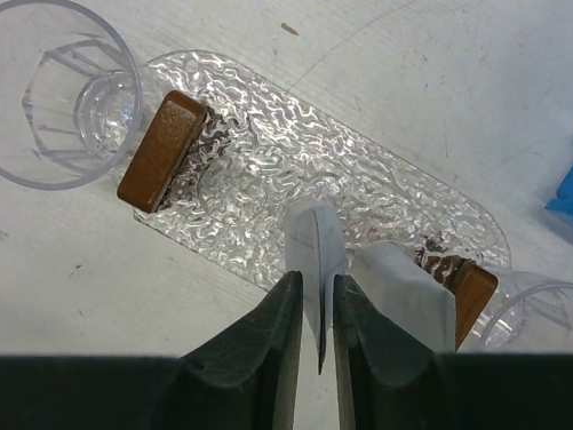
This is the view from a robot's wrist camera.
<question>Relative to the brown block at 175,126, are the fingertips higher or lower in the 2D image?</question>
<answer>In the 2D image, the fingertips appear lower than the brown block at 175,126.</answer>
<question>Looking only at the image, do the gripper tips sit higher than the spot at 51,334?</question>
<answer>Yes.</answer>
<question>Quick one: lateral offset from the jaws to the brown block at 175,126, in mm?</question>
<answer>My estimate is 67 mm to the left.</answer>
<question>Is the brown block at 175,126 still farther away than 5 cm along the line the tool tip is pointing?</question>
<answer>yes</answer>
